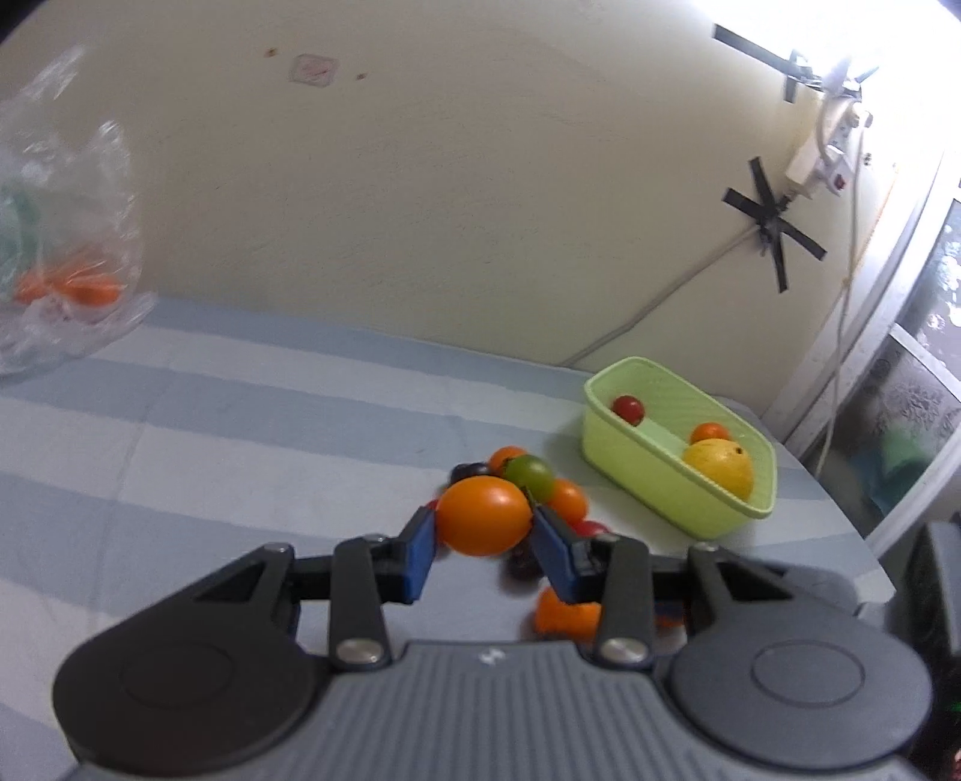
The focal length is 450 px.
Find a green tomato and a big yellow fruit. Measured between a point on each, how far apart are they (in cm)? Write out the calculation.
Green tomato: at (528, 473), depth: about 23.5 cm
Big yellow fruit: at (722, 462), depth: about 29.2 cm
Gap across the image: about 14.6 cm
Depth gap = 29.2 - 23.5 = 5.7 cm
Straight-line distance = sqrt(gap across the image^2 + depth gap^2) = sqrt(14.6^2 + 5.7^2) = 15.7 cm
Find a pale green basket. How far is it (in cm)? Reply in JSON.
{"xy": [638, 456], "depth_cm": 28.9}
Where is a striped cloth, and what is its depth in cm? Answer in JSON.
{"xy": [215, 435], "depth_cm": 21.4}
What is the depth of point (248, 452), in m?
0.216
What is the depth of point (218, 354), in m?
0.273
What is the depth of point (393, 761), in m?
0.038
